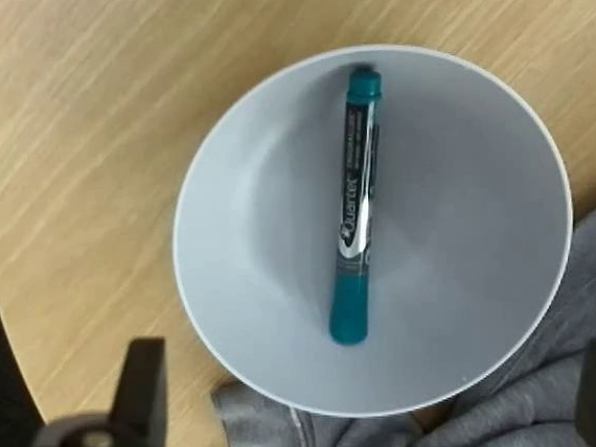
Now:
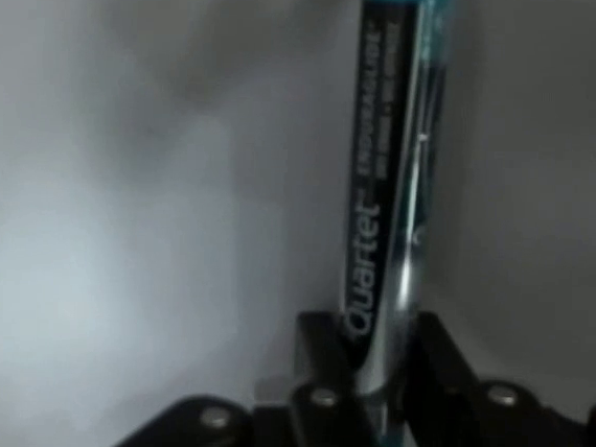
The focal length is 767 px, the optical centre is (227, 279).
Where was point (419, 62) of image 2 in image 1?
[369, 125]
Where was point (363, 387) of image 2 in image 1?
[353, 253]
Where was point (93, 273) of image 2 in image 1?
[233, 212]
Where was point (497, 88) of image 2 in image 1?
[402, 133]
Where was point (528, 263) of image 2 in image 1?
[418, 206]
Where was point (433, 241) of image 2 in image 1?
[377, 197]
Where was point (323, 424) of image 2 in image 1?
on the gripper
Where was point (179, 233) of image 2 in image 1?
[268, 194]
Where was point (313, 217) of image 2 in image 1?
[325, 187]
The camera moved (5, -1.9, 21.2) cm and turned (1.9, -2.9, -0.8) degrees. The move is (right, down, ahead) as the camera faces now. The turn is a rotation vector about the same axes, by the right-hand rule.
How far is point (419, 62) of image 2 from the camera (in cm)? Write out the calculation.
Same point in image 1: (369, 125)
Lens distortion: small
With the camera's turn undone = (369, 125) rotated by (-1.9, 2.9, 0.8) degrees = (411, 152)
Parallax in y = 152 − 62 = 90 px
Pixels from centre = 152 − 279 = -127 px
Depth = (focal length × move down − pixels from centre × move ahead) / parallax = (767 × (-1.9) − (-127) × 21.2) / 90 = (-1457.3 − (-2692.4)) / 90 = 1235.1 / 90 = 13.7 cm
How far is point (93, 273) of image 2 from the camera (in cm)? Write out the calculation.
Same point in image 1: (233, 212)
Lens distortion: small
With the camera's turn undone = (233, 212) rotated by (-1.9, 2.9, 0.8) degrees = (273, 238)
Parallax in x = 273 − 93 = 180 px
Pixels from centre = 273 − 227 = 46 px
Depth = (focal length × move right − pixels from centre × move ahead) / parallax = (767 × 5 − 46 × 21.2) / 180 = (3835 − 975.2) / 180 = 2859.8 / 180 = 15.9 cm
